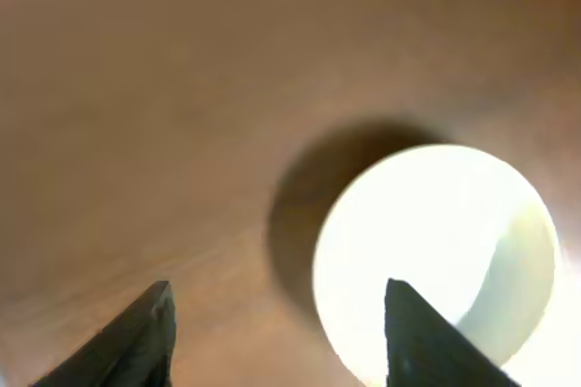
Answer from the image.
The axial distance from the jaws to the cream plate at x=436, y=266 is 23.9 centimeters.
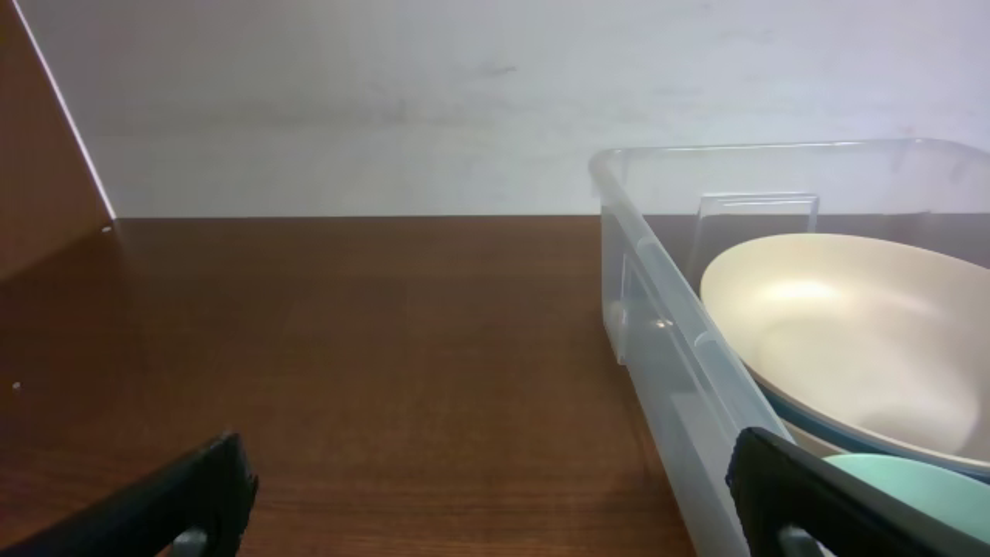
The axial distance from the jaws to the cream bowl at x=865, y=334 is 22.3 centimeters.
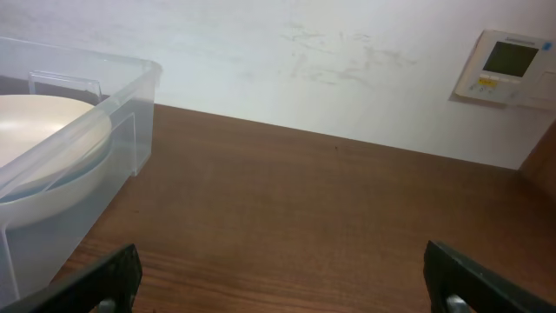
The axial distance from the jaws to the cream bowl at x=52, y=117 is 27.8 centimeters.
